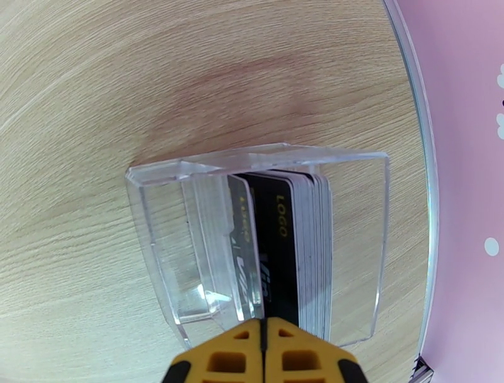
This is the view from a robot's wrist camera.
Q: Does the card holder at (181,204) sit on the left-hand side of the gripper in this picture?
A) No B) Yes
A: B)
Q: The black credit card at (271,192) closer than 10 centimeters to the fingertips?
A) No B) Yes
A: B)
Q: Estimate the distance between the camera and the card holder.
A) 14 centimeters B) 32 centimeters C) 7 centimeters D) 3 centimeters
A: A)
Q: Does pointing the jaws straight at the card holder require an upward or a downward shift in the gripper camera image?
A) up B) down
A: A)
